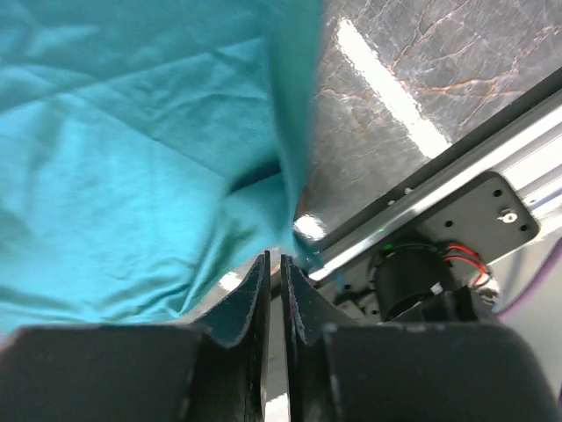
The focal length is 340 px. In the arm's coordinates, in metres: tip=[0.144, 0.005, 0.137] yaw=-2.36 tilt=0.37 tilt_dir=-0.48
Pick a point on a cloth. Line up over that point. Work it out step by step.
Cloth: pixel (133, 158)
Where the gripper would land: (295, 156)
Offset right in the image ≈ -0.131 m
Offset up in the image ≈ -0.007 m
Image right, in the arm's axes = (cos(yaw), sin(yaw)) = (cos(-2.36), sin(-2.36)) = (-0.710, -0.704)
Image up, in the arm's axes = (-sin(yaw), cos(yaw)) = (0.704, -0.710)
Move = offset right × image right + offset up × image up = -0.131 × (-0.710, -0.704) + (-0.007) × (0.704, -0.710) = (0.088, 0.097) m
New position = tip + move = (0.144, 0.005) + (0.088, 0.097) = (0.232, 0.102) m
Distance to move = √(0.088² + 0.097²) = 0.131 m
Lined up before the move (within 0.02 m)? 0.131 ≥ 0.02, so no
